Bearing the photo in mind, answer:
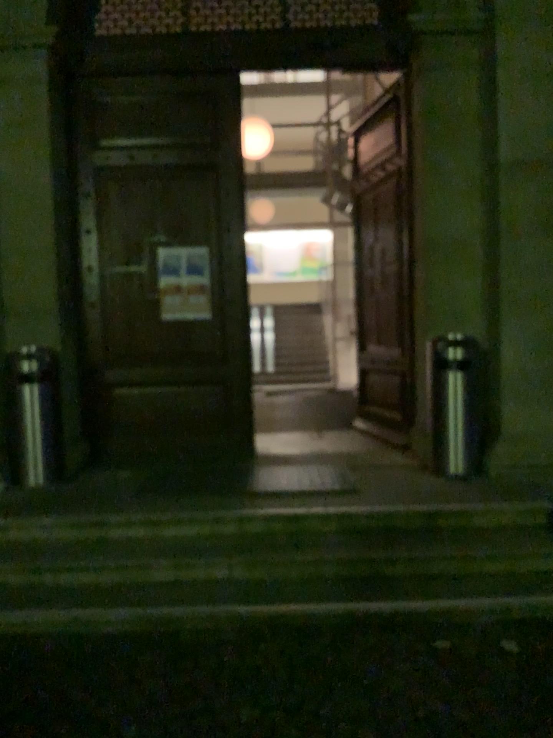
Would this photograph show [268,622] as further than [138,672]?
Yes

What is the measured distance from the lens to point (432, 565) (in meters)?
3.54

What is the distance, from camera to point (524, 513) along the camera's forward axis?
3.87m

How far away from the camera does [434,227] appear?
5.00 meters

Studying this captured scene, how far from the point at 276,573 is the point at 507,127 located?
11.8 ft

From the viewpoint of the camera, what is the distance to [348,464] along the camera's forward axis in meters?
4.89

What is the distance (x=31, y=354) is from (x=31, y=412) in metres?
0.43

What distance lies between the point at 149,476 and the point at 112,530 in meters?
0.94

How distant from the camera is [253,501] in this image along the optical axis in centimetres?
411

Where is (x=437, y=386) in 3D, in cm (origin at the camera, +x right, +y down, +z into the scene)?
(121, 19, 468)

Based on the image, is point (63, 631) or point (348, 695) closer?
point (348, 695)

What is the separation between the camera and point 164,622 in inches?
127

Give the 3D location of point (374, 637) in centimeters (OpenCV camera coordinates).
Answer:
(48, 135, 305)

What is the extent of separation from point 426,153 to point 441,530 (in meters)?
2.94

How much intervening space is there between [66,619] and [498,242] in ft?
12.6

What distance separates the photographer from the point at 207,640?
308 centimetres

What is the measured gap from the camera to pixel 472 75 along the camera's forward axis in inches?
191

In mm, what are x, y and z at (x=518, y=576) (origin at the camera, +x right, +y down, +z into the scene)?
(1339, 1186, 3445)

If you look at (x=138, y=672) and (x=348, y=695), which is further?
(x=138, y=672)

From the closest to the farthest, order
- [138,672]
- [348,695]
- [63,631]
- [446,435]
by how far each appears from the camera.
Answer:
1. [348,695]
2. [138,672]
3. [63,631]
4. [446,435]

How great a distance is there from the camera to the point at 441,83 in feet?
16.2

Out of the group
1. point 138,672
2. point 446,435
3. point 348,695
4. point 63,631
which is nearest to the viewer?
point 348,695

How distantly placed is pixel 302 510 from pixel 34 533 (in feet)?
5.41
